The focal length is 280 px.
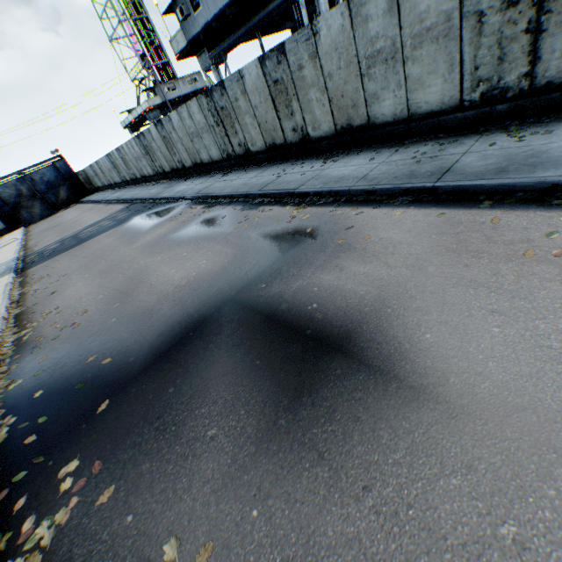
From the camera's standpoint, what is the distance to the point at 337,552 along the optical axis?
183cm

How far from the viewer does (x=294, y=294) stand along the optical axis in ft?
14.0

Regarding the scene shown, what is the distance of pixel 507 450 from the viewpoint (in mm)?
1936

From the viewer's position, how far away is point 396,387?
2.56 m

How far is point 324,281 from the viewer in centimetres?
426

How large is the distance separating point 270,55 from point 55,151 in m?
45.1

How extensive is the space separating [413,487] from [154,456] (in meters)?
2.44

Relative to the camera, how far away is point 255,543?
202 centimetres

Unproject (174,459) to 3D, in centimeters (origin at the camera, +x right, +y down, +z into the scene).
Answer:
(-105, 176, 278)

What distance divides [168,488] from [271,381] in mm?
1332

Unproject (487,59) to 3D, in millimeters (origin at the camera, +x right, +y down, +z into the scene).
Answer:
(4255, -4562, 5781)

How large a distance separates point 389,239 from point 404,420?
2974mm

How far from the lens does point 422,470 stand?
6.61ft

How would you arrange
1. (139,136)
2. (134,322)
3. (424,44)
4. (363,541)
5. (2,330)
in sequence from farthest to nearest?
(139,136) > (2,330) > (424,44) > (134,322) > (363,541)

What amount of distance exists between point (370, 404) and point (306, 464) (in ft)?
2.43

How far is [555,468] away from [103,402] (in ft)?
15.3

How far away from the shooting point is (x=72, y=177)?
41.1 m

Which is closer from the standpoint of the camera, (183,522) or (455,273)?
(183,522)

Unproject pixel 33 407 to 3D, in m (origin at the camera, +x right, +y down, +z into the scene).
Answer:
(-3.79, 1.94, 4.30)

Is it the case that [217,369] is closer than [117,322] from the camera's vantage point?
Yes

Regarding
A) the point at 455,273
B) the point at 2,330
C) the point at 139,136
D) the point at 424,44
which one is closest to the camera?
the point at 455,273

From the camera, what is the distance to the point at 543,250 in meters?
3.24

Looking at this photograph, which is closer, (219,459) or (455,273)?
(219,459)
